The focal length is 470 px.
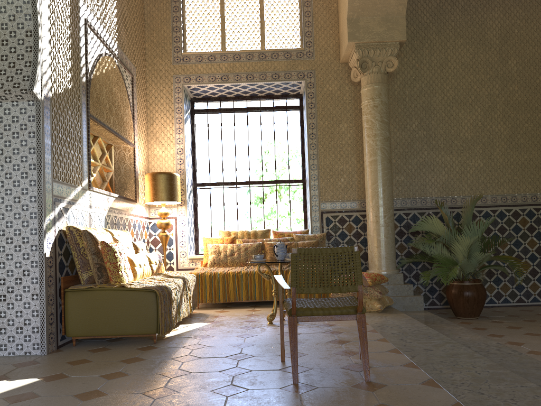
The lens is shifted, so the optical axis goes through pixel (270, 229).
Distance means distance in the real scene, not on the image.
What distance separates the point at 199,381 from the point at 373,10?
837cm

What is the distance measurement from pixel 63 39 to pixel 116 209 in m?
2.98

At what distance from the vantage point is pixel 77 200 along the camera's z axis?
6773 mm

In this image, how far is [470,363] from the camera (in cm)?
465

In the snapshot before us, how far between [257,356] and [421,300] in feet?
16.9

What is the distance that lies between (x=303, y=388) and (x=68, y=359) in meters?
2.98

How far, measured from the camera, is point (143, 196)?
33.7ft

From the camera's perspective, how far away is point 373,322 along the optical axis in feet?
23.3

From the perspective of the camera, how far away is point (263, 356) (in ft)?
17.2

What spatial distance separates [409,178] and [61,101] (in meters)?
7.44

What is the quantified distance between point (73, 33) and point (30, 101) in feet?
5.56

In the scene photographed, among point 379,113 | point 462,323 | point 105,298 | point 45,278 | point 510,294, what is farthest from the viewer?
point 510,294

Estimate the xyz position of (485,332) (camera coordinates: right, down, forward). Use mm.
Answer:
(3629, 1737, 7885)

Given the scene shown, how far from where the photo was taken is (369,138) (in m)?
9.87

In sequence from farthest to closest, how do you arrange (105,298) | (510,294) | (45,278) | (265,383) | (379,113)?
(510,294), (379,113), (105,298), (45,278), (265,383)

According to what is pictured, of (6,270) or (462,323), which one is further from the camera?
(462,323)

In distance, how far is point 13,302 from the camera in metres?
5.66

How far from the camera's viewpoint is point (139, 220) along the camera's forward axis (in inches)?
387

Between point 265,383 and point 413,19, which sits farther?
point 413,19

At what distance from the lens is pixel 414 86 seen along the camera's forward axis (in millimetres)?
10750

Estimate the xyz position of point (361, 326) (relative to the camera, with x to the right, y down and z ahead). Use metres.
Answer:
(0.84, 0.90, 4.34)

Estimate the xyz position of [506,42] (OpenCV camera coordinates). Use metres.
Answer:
(5.43, -4.29, 10.76)
